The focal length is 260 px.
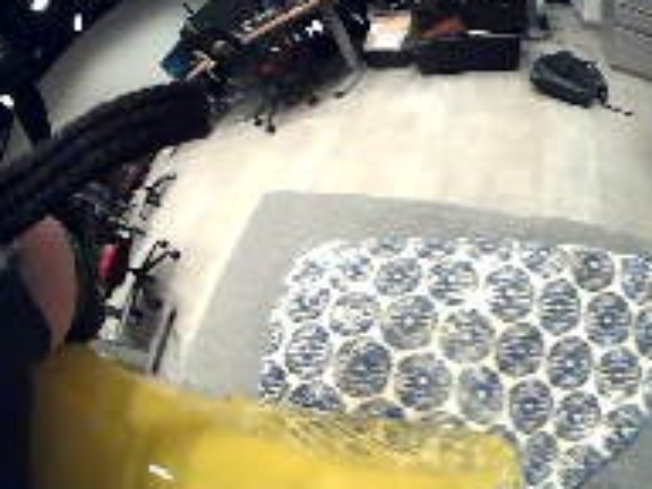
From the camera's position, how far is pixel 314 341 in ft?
0.58

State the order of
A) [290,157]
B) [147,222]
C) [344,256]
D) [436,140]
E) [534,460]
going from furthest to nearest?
[147,222]
[290,157]
[436,140]
[344,256]
[534,460]

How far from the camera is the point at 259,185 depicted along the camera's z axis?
1.71 metres

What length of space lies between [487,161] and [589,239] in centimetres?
90.5

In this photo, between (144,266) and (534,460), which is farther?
(144,266)

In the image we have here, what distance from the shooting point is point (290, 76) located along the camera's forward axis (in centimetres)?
223.9

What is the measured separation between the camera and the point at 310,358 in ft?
0.56

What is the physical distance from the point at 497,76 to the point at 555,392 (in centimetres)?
167.2

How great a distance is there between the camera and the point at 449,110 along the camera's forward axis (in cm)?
115.0

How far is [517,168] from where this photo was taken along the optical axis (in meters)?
0.80

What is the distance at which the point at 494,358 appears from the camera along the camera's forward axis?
134 millimetres

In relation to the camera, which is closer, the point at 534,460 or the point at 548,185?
the point at 534,460

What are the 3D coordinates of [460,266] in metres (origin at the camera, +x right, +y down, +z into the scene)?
(0.096, 0.014, 0.168)

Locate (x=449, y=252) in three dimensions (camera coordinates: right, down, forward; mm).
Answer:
(93, 4, 180)

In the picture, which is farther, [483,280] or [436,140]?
[436,140]

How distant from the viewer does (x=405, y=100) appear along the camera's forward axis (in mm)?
1372

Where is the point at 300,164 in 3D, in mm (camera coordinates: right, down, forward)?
(-162, -486, 1565)

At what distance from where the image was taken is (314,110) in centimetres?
187.8

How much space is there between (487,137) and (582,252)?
1077mm

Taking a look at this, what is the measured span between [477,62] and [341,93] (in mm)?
966

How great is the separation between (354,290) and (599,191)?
3.367 feet

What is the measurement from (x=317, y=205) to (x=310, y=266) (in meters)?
0.14

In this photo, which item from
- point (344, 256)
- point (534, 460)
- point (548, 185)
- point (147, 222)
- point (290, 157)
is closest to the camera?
point (534, 460)
